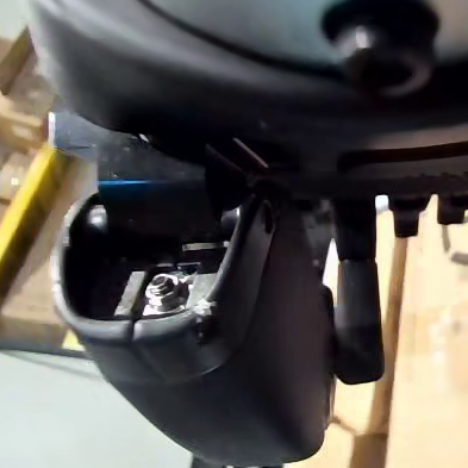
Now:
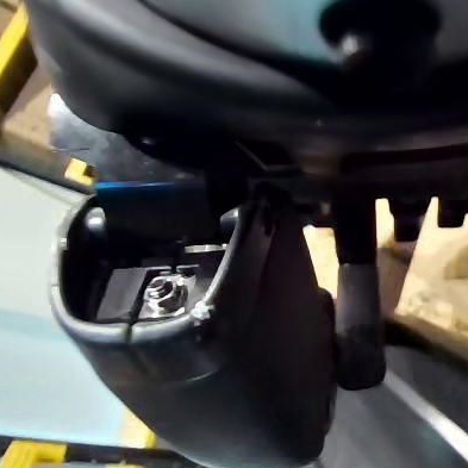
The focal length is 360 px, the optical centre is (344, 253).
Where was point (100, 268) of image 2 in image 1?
on the gripper
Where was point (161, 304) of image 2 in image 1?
on the gripper
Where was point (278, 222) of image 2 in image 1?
on the gripper
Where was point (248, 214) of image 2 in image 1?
on the gripper
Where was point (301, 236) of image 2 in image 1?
on the gripper
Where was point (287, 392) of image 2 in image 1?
on the gripper
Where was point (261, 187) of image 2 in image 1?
on the gripper
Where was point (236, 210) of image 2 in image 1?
on the gripper
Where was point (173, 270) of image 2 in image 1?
on the gripper
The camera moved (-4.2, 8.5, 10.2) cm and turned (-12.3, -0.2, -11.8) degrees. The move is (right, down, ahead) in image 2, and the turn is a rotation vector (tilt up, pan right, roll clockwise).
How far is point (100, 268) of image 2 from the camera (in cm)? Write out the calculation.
Same point in image 1: it moves with the camera, so can't triangulate
Estimated depth ≈ 6.2 cm
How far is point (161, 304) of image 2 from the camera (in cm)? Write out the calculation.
Same point in image 1: it moves with the camera, so can't triangulate
Estimated depth ≈ 5.3 cm
